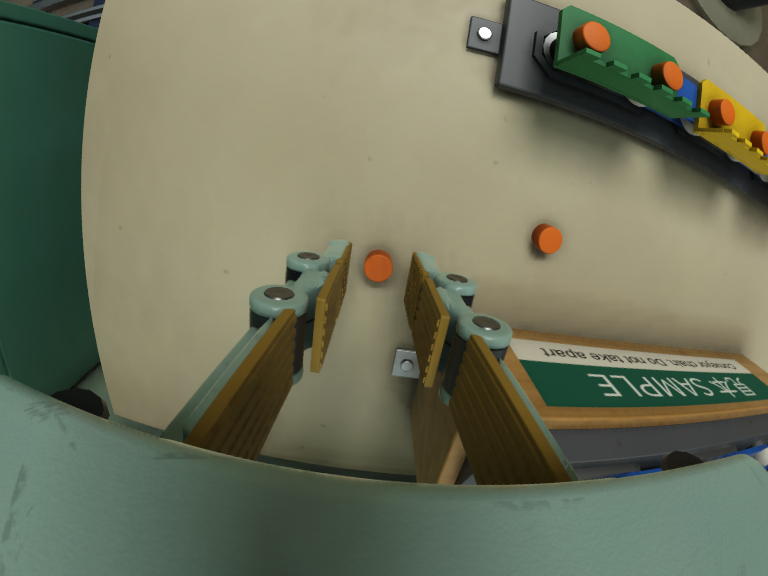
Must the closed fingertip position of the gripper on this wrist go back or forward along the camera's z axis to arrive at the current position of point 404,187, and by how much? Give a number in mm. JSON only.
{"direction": "forward", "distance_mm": 33}

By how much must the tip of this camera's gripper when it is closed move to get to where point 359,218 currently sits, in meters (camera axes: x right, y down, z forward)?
(-0.013, -0.045, 0.040)

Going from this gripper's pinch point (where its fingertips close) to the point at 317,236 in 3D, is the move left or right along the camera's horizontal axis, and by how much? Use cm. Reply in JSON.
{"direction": "left", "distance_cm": 4.2}

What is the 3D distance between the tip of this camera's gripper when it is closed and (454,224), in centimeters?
7.7

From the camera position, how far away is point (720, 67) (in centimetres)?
18.8

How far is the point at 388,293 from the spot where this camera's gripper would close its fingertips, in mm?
59

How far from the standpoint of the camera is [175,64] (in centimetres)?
19.8

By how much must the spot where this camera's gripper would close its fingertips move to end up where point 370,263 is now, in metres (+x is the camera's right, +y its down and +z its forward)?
(-0.006, -0.015, 0.037)

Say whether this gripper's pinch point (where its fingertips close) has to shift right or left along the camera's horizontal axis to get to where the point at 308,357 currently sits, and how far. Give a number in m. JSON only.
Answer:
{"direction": "left", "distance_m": 0.055}

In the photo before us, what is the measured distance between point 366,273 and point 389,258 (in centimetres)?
1.8

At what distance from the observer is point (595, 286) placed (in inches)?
10.16

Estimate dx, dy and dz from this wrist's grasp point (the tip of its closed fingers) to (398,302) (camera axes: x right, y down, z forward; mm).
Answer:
(13, 11, 61)

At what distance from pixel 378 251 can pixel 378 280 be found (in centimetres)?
1.9

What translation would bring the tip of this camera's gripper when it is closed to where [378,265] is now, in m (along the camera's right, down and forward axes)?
(0.000, -0.013, 0.038)

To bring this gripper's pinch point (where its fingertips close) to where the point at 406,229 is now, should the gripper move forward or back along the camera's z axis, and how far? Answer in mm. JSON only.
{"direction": "forward", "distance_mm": 43}

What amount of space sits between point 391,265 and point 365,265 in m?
0.017

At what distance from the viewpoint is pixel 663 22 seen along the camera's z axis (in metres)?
0.181

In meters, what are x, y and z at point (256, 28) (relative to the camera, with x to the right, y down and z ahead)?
(-0.085, -0.172, 0.193)

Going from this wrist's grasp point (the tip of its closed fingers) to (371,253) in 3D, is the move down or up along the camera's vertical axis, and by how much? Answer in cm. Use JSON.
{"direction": "up", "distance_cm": 2.1}

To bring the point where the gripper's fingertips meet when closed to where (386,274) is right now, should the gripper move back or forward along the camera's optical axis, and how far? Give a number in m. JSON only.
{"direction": "forward", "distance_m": 0.040}
